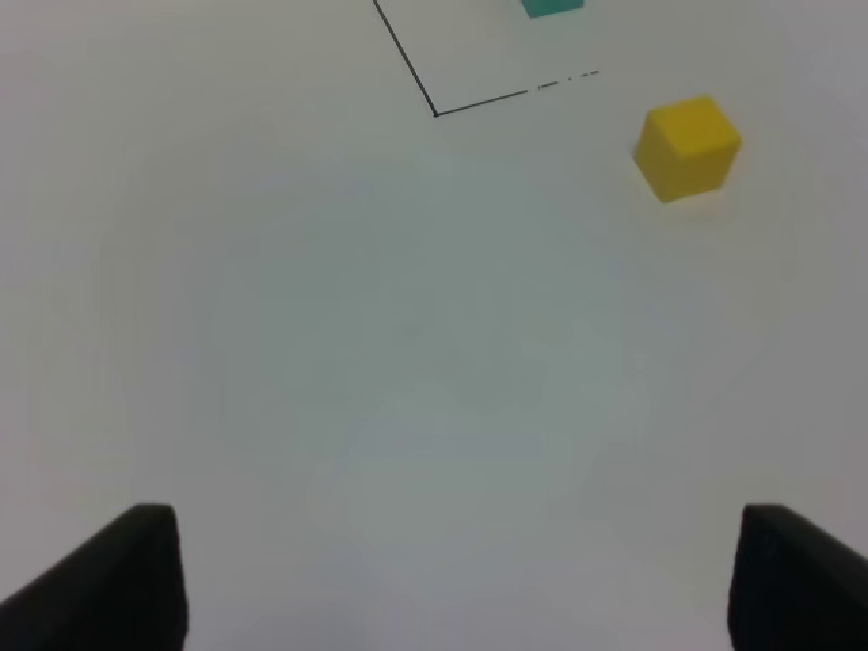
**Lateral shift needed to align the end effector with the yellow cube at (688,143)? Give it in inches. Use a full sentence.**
The lateral shift required before the jaws line up with the yellow cube at (688,143) is 5.5 inches right.

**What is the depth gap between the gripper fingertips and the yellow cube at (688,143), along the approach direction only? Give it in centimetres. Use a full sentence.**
Looking down the gripper's axis, the fingertips are behind the yellow cube at (688,143) by 37.6 centimetres.

